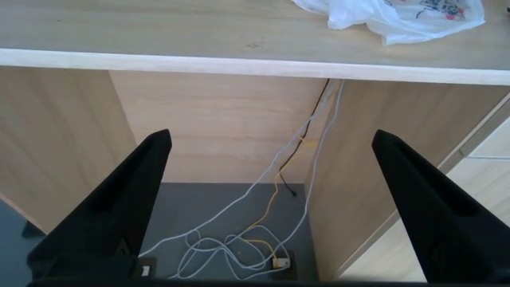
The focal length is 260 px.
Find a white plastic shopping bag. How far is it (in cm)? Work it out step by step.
Position in the image: (409, 21)
Opposite edges: (327, 22), (483, 22)
Apparent size = 483 - 327 = 156 px
Real size ≈ 17.6 cm
Distance = focal length × real size / apparent size = 260 × 17.6 / 156 = 29.3 cm
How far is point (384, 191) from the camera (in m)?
0.603
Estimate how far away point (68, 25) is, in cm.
28.7
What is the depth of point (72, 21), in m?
0.295
